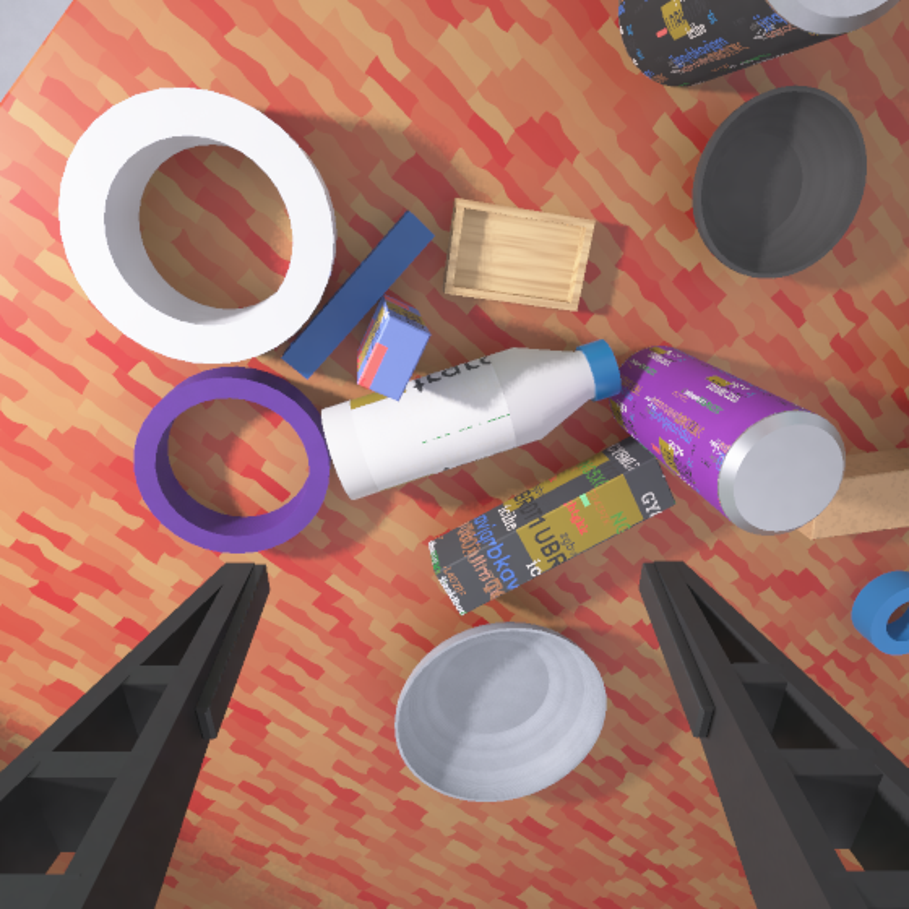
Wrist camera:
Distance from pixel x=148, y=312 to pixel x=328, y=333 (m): 0.082 meters
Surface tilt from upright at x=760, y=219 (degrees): 90°
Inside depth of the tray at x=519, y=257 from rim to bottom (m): 0.008 meters
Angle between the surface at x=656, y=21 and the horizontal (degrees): 90°
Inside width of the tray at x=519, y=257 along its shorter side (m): 0.038 meters
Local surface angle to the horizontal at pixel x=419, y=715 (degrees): 35°
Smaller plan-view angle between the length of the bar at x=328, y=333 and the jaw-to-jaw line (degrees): 46°
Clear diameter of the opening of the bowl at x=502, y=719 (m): 0.127 meters
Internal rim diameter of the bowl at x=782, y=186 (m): 0.083 meters
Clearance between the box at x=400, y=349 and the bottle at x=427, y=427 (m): 0.006 meters
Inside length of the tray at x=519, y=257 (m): 0.063 meters
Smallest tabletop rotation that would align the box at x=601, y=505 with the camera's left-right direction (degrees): 27°
